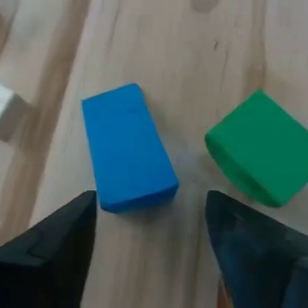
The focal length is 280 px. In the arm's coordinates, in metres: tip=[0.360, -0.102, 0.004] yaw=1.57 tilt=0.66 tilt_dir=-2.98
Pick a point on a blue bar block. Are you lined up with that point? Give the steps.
Blue bar block: pixel (127, 158)
Going straight down, the gripper lands at: (155, 204)
Gap right in the picture: about -0.010 m
Gap up in the picture: about 0.018 m
Picture right, in the arm's axes = (cos(yaw), sin(yaw)) = (cos(1.57), sin(1.57)) = (0.001, 1.000)
Picture up, in the arm's axes = (-sin(yaw), cos(yaw)) = (-1.000, 0.001)
Move = gap right * picture right + gap up * picture up = -0.010 * (0.001, 1.000) + 0.018 * (-1.000, 0.001) = (-0.018, -0.010) m
New position = tip + move = (0.360, -0.102) + (-0.018, -0.010) = (0.342, -0.112) m
Distance to move = sqrt((-0.018)^2 + (-0.010)^2) = 0.021 m
Lined up (within 0.02 m)? 0.021 >= 0.02, so no
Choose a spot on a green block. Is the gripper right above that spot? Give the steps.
Green block: pixel (268, 158)
Going straight down, the gripper lands at: (155, 204)
Gap right in the picture: about 0.044 m
Gap up in the picture: about 0.016 m
Picture right, in the arm's axes = (cos(yaw), sin(yaw)) = (cos(1.57), sin(1.57)) = (0.001, 1.000)
Picture up, in the arm's axes = (-sin(yaw), cos(yaw)) = (-1.000, 0.001)
Move = gap right * picture right + gap up * picture up = 0.044 * (0.001, 1.000) + 0.016 * (-1.000, 0.001) = (-0.016, 0.044) m
New position = tip + move = (0.360, -0.102) + (-0.016, 0.044) = (0.344, -0.058) m
Distance to move = sqrt((-0.016)^2 + 0.044^2) = 0.047 m
Lined up (within 0.02 m)? 0.047 >= 0.02, so no
